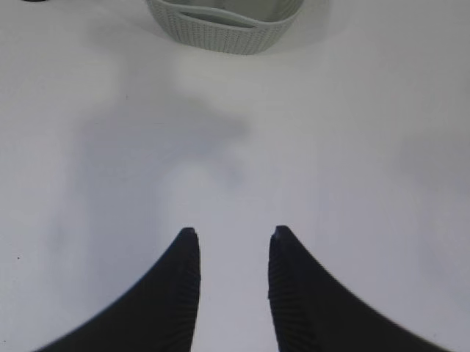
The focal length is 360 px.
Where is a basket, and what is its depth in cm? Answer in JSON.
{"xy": [244, 27], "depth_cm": 32.4}
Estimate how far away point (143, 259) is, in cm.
35.7
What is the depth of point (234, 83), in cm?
39.5
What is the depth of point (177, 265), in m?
0.091
